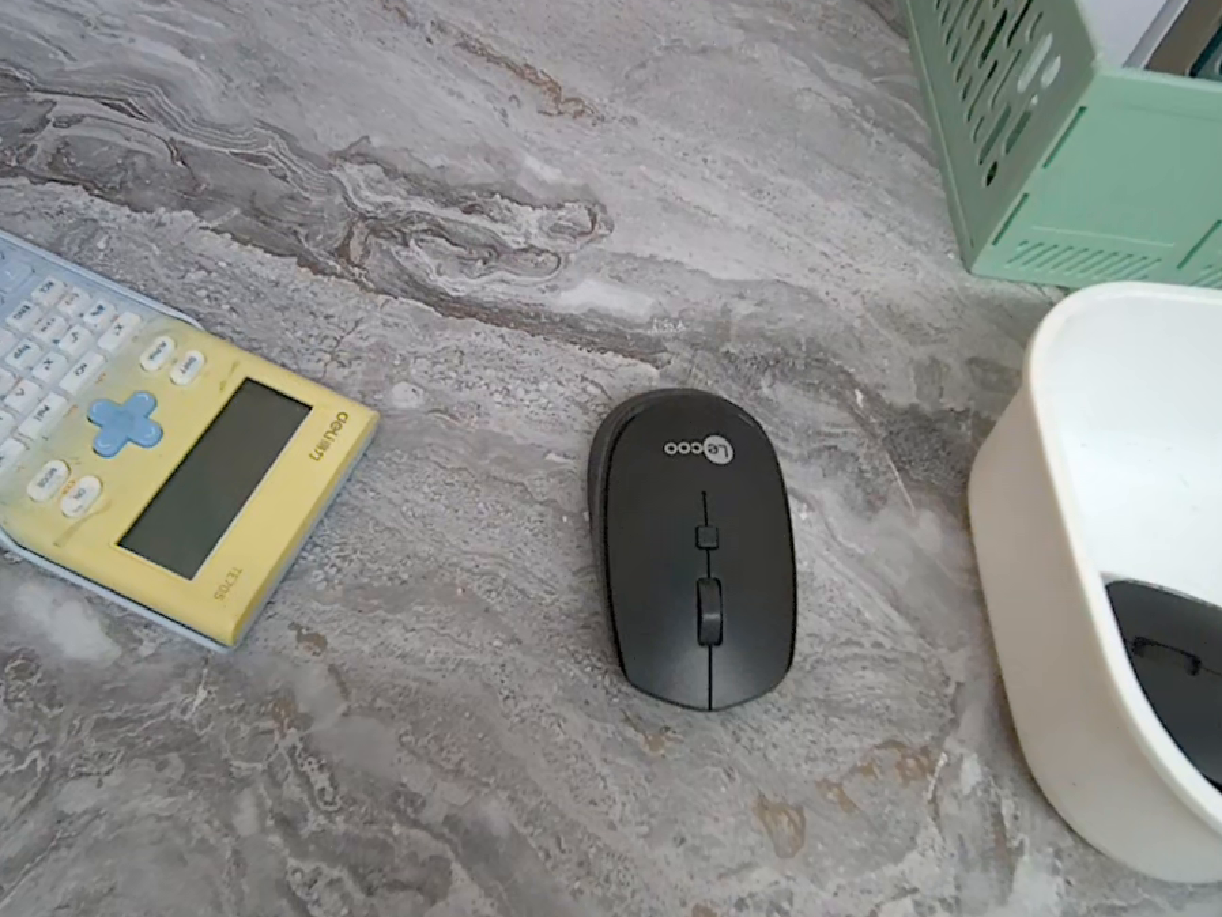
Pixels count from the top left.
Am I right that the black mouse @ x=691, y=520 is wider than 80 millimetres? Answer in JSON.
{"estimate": false}

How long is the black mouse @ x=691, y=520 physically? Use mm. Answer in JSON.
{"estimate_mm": 89}

